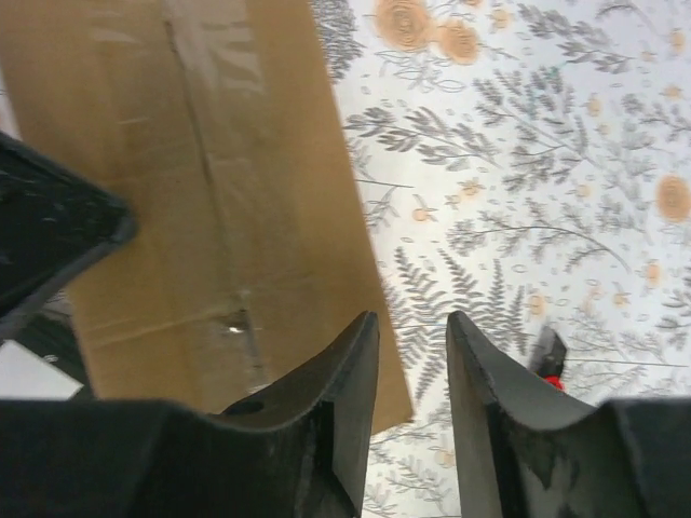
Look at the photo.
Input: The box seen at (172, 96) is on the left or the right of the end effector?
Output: left
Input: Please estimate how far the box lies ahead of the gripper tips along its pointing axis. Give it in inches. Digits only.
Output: 2
